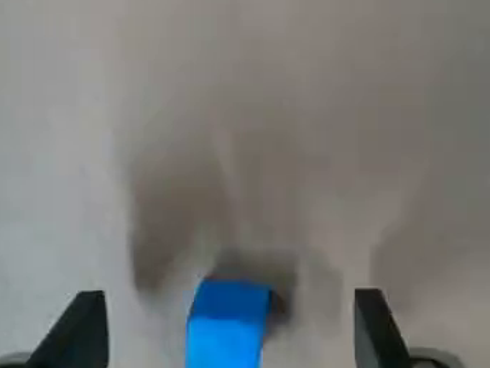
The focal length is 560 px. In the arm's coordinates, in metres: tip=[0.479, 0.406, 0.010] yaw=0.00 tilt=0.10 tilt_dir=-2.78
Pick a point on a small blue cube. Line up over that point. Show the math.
Small blue cube: at (227, 334)
Going straight down, the gripper lands at: (234, 303)
Error right in the picture ~ 0.002 m
Error up in the picture ~ 0.003 m
Picture right, in the arm's axes = (cos(yaw), sin(yaw)) = (cos(0.00), sin(0.00)) = (1.000, 0.000)
Picture up, in the arm's axes = (-sin(yaw), cos(yaw)) = (0.000, 1.000)
Move = error right * picture right + error up * picture up = 0.002 * (1.000, 0.000) + 0.003 * (0.000, 1.000) = (0.002, 0.003) m
New position = tip + move = (0.479, 0.406) + (0.002, 0.003) = (0.481, 0.409) m
Length of the move = sqrt(0.002**2 + 0.003**2) = 0.004 m
Already lined up (within 0.02 m)? 0.004 < 0.02, so yes
